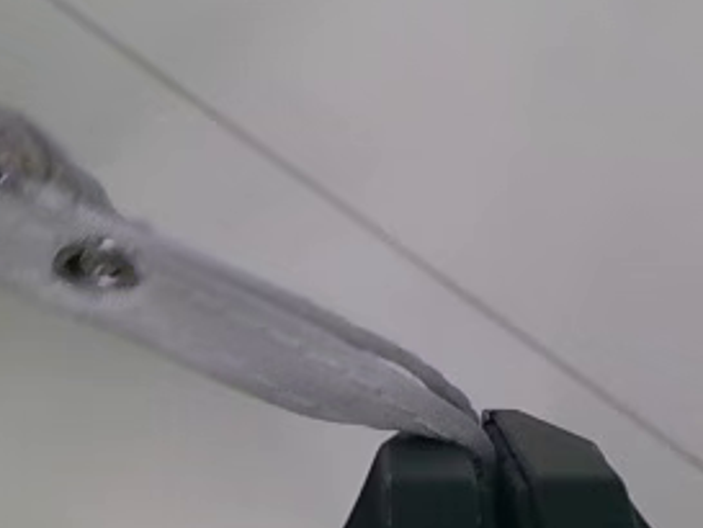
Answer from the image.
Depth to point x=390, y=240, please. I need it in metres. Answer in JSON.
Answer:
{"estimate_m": 0.300}
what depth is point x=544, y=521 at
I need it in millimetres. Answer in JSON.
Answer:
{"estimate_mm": 71}
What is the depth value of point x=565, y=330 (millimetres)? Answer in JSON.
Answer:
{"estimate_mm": 308}
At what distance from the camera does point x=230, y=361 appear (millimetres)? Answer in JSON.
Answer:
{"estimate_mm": 89}
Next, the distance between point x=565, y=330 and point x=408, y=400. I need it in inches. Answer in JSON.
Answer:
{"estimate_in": 9.0}
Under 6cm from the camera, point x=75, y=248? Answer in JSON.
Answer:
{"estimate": false}
